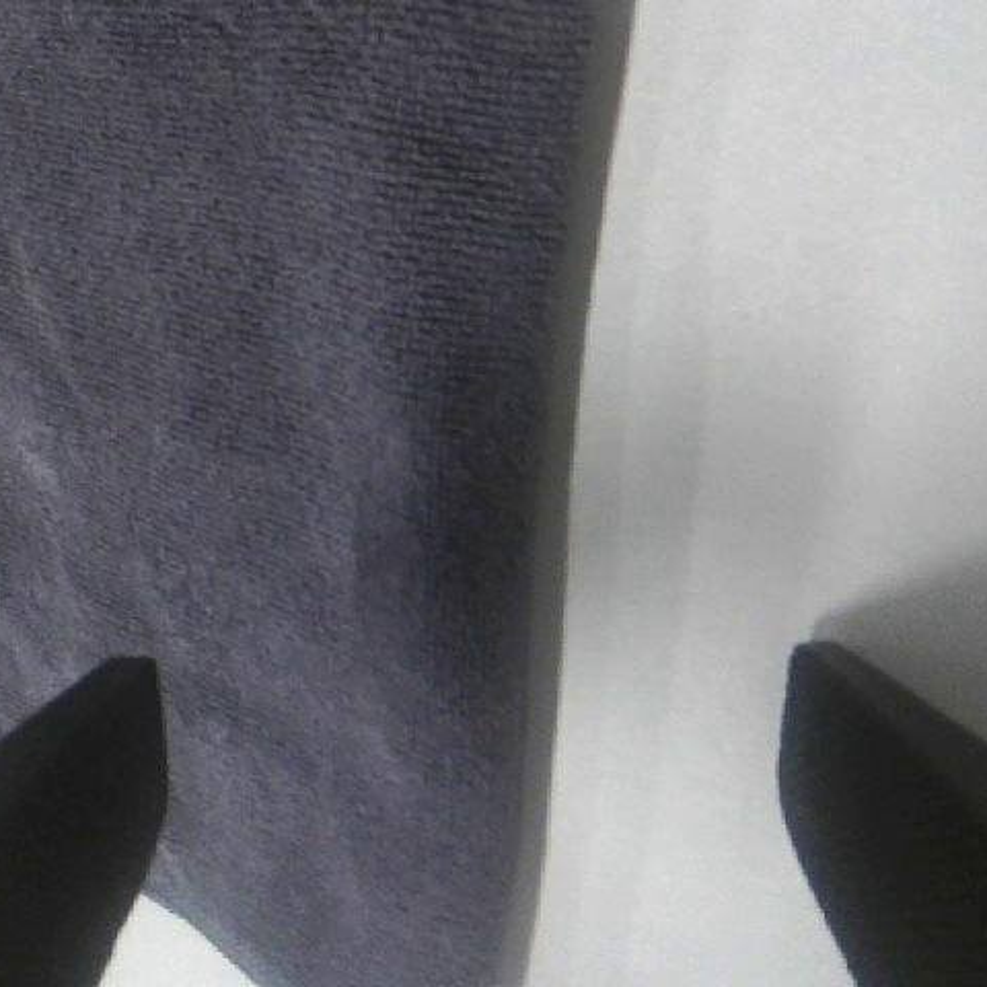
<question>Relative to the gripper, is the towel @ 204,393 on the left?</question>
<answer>Yes.</answer>
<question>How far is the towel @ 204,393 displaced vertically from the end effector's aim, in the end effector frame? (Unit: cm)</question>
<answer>2.7cm up.</answer>
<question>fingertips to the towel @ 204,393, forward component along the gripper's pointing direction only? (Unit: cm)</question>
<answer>4.5cm.</answer>
